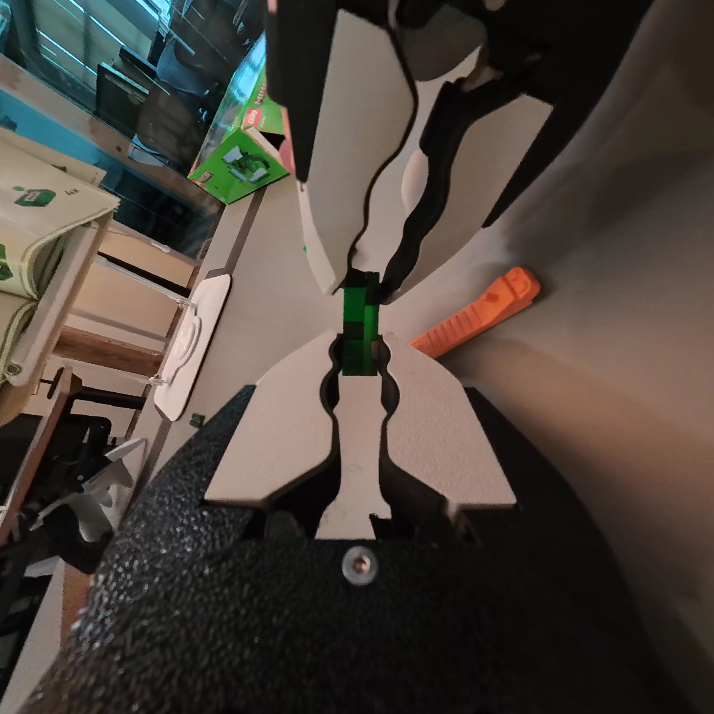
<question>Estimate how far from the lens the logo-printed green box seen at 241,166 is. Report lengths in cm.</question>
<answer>43.2</answer>
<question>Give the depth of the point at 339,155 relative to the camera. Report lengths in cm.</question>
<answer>9.3</answer>
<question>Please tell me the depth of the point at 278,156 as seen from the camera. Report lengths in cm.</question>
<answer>36.7</answer>
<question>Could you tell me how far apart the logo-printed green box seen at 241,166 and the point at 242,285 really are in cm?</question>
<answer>18.1</answer>
